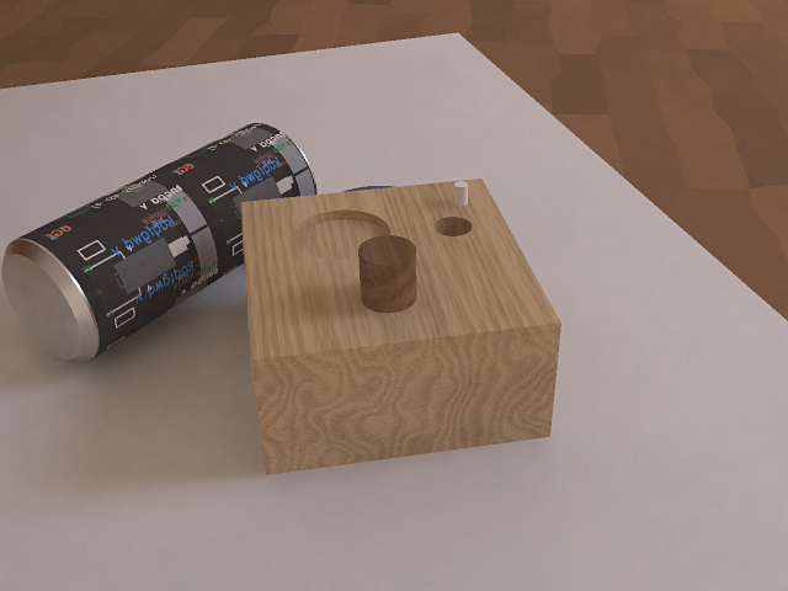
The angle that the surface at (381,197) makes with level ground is 0°.
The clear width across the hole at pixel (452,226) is 0.6 inches.
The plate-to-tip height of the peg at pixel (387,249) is 0.7 inches.
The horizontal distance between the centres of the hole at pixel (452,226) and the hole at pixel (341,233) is 1.6 inches.
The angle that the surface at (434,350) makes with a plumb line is 0°.
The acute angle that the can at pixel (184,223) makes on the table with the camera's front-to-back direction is 37°.
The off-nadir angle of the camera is 56°.
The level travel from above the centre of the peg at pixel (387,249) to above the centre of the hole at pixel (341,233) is 1.8 inches.
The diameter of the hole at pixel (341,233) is 1.4 inches.
